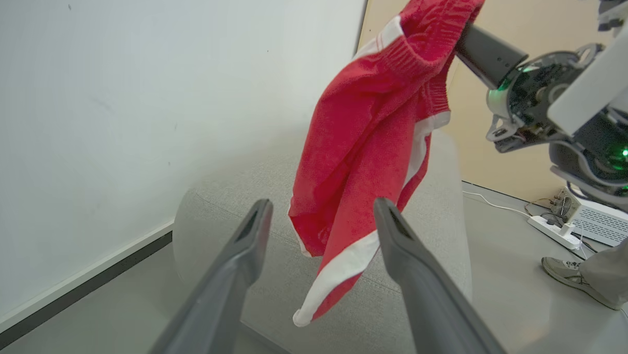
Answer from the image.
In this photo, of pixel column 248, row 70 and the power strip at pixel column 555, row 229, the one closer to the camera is pixel column 248, row 70.
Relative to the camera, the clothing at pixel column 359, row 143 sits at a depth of nineteen centimetres.
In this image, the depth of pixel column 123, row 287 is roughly sixty-one centimetres.
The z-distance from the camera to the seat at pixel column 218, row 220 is forty-four centimetres.
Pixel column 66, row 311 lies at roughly fifty-three centimetres from the camera.
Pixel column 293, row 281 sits thirty-nine centimetres from the camera.
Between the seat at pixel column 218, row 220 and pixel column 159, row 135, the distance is thirty-four centimetres.
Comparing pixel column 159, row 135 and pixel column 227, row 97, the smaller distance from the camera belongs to pixel column 159, row 135.
